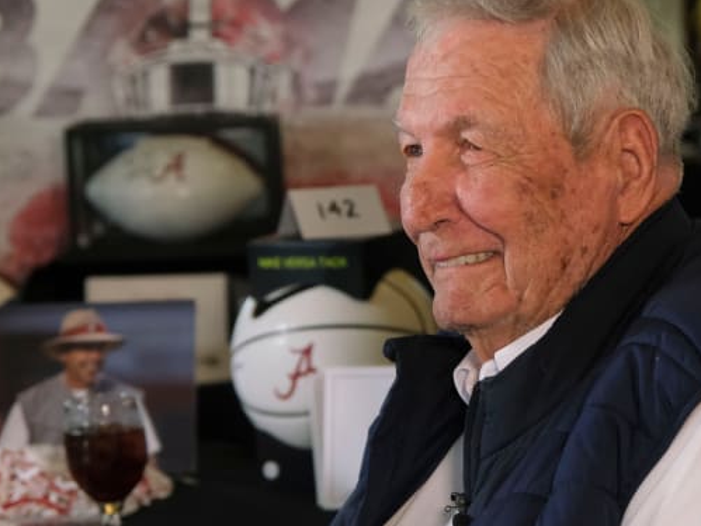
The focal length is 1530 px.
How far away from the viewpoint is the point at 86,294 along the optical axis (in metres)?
2.52

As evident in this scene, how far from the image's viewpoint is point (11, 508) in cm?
186

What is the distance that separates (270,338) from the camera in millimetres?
1996

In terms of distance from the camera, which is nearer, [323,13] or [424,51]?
[424,51]

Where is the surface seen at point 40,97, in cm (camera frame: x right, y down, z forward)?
(-60, -32, 294)

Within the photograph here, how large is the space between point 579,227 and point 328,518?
690mm

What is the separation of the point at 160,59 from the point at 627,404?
1.92m

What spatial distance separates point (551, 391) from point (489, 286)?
0.35ft

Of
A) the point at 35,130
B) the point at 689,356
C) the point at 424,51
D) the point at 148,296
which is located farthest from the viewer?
the point at 35,130

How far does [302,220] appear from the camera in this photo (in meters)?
2.12

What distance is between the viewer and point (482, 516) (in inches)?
47.5

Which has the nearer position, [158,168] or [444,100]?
[444,100]

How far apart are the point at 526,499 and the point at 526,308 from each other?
0.67 ft

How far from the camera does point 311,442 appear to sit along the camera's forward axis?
199 centimetres

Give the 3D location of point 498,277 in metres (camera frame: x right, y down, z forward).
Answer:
(0.13, 0.01, 1.31)

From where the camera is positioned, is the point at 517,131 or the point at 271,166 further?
the point at 271,166

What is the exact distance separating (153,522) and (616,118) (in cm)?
85

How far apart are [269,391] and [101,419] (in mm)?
317

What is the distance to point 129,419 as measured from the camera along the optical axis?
1745mm

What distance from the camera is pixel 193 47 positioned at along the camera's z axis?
2.92 m

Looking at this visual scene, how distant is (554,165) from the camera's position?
1.28 m

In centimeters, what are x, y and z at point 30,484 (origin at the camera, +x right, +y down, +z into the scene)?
(-40, 27, 189)

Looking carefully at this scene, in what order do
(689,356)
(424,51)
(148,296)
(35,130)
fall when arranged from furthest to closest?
(35,130)
(148,296)
(424,51)
(689,356)
